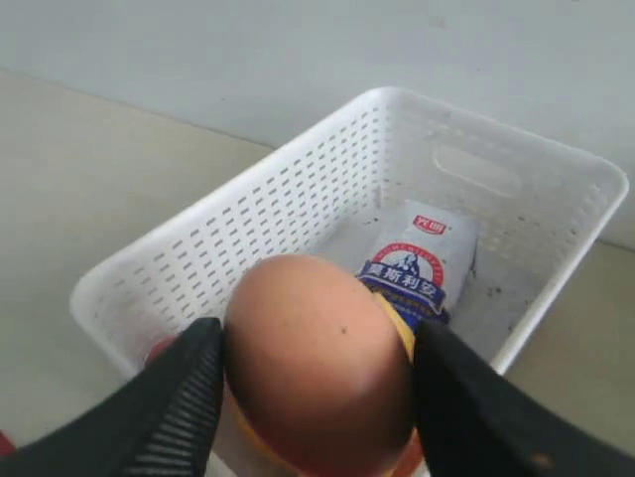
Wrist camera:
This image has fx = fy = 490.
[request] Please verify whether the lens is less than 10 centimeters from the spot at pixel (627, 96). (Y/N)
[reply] N
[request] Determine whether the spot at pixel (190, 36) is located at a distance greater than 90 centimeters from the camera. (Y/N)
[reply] N
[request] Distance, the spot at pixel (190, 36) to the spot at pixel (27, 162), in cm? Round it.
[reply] About 18 centimeters
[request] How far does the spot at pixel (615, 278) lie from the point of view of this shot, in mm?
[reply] About 293 millimeters
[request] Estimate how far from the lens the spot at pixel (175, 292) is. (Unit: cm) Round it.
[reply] About 23 centimeters
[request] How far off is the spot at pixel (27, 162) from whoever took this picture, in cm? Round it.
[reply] About 41 centimeters
